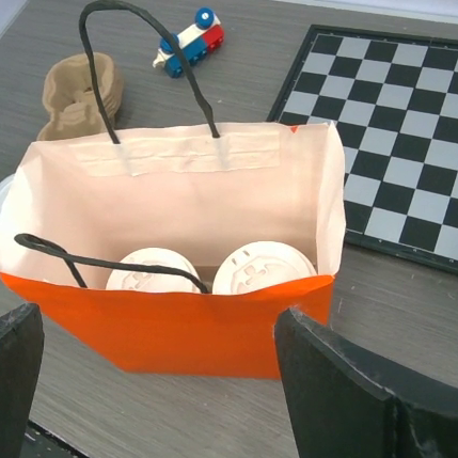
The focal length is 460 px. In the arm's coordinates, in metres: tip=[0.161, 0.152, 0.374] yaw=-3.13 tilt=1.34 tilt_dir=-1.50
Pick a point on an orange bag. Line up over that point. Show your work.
Orange bag: pixel (202, 189)
Where the gripper would land: (251, 435)
Gap right in the picture ≈ -0.010 m
Gap up in the picture ≈ 0.171 m
Picture right, in the arm's axes = (cos(yaw), sin(yaw)) = (cos(-3.13), sin(-3.13)) = (-1.000, -0.012)
Picture up, in the arm's axes = (-sin(yaw), cos(yaw)) = (0.012, -1.000)
Move = gap right * picture right + gap up * picture up = -0.010 * (-1.000, -0.012) + 0.171 * (0.012, -1.000) = (0.012, -0.171) m
New position = tip + move = (0.161, 0.152) + (0.012, -0.171) = (0.173, -0.019) m
Distance to move = sqrt(0.012^2 + (-0.171)^2) = 0.171 m
Already lined up (within 0.02 m)? 0.171 >= 0.02, so no
